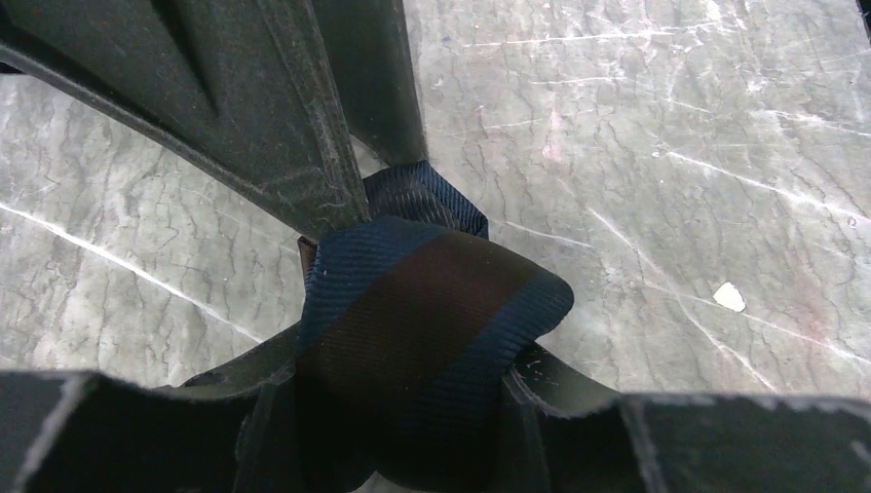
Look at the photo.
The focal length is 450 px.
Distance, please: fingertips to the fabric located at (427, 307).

Around 5.5 cm

